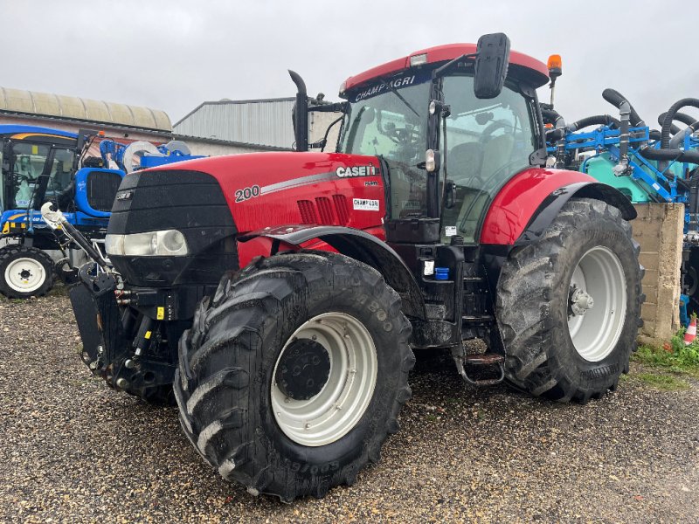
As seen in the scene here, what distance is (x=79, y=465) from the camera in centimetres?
296

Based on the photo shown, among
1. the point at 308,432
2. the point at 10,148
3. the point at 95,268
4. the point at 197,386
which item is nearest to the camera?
the point at 197,386

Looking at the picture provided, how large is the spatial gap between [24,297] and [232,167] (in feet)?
23.0

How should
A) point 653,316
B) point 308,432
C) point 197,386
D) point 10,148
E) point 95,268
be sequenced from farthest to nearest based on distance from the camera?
point 10,148 → point 653,316 → point 95,268 → point 308,432 → point 197,386

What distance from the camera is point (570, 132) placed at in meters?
7.20

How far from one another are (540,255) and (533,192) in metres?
0.45

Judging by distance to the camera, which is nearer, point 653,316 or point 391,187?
point 391,187

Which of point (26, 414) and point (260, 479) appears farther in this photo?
point (26, 414)

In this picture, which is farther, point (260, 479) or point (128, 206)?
point (128, 206)

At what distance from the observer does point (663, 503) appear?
2.67 m

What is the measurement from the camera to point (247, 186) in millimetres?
3033

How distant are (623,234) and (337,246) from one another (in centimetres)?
228

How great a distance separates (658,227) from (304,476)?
4546 mm

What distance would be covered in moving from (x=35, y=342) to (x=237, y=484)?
4199 mm

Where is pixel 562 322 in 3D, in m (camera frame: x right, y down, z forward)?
(1.36, 0.39, 3.54)

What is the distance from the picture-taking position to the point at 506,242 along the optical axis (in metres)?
3.59

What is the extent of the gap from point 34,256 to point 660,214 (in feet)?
28.0

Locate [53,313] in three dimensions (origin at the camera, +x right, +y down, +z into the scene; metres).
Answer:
(-4.03, 0.70, 7.54)

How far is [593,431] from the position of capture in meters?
3.46

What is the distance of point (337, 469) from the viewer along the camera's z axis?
106 inches

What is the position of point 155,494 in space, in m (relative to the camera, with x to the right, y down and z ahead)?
(-0.93, 1.12, 2.65)

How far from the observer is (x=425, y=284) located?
350 cm

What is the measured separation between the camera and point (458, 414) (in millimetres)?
3693
